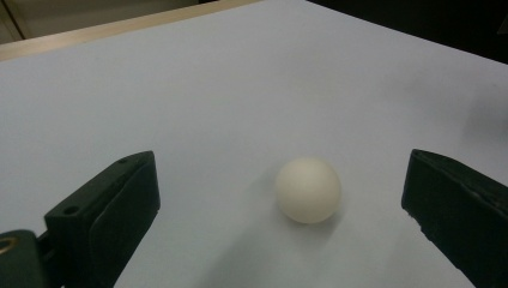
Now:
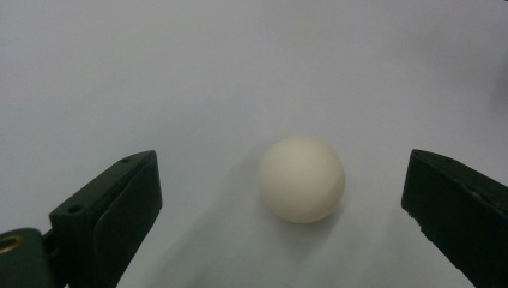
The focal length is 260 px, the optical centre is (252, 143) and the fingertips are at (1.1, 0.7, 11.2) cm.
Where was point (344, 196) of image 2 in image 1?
[341, 206]
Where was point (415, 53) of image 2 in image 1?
[400, 95]
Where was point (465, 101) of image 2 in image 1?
[443, 132]
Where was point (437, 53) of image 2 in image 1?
[419, 95]
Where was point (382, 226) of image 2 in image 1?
[378, 229]
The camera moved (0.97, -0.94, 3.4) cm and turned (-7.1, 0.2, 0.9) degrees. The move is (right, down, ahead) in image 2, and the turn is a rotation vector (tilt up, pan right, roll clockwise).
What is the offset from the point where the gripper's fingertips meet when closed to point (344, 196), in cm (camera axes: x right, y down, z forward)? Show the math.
Match in image 1: (341, 206)
Lens distortion: small
With the camera's turn undone = (341, 206) rotated by (7.1, -0.2, -0.9) degrees = (339, 171)
Disparity in y = 171 - 196 = -25 px
Pixels from centre = 171 - 143 = 28 px
Depth = (focal length * move down - pixels from centre * move ahead) / disparity = (260 * (-0.94) - 28 * 3.4) / (-25) = (-244.4 - 95.2) / (-25) = -339.6 / (-25) = 13.6 cm
Right of the camera = (x - centre x) * depth / focal length = (344 - 252) * 13.6 / 260 = 4.8 cm
Down from the camera = (y - centre y) * depth / focal length = (196 - 143) * 13.6 / 260 = 2.8 cm
From the fingertips = (right, down, depth) - fingertips = (4.8, 2.8, 13.6) - (1.1, 0.7, 11.2) = (3.7, 2.1, 2.4) cm
Between the fingers? no
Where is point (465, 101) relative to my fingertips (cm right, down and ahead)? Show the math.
Match in image 1: (443, 132)
Lens distortion: small
With the camera's turn undone = (443, 132) rotated by (7.1, -0.2, -0.9) degrees = (444, 96)
Disparity in x = 444 - 465 = -21 px
Pixels from centre = 444 - 252 = 192 px
Depth = (focal length * move right - pixels from centre * move ahead) / disparity = (260 * 0.97 - 192 * 3.4) / (-21) = (252.2 - 652.8) / (-21) = -400.6 / (-21) = 19.1 cm
Right of the camera: about 15.8 cm
Down from the camera: about -3.1 cm
From the fingertips = (right, down, depth) - fingertips = (15.8, -3.1, 19.1) - (1.1, 0.7, 11.2) = (14.7, -3.8, 7.9) cm
Between the fingers? no
